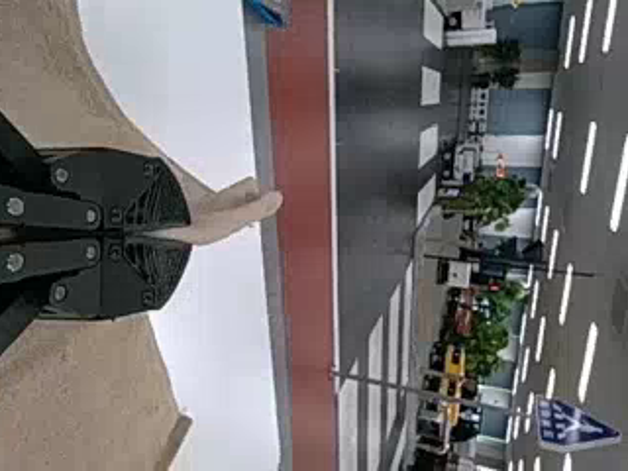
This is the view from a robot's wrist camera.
| the spot at pixel (303, 152) observed depth (metres) | 2.69 |
| depth margin the spot at pixel (491, 63) over the spot at pixel (599, 348) (metres) | 6.84 |
| depth reading for the spot at pixel (623, 258) (metres) | 5.04 |
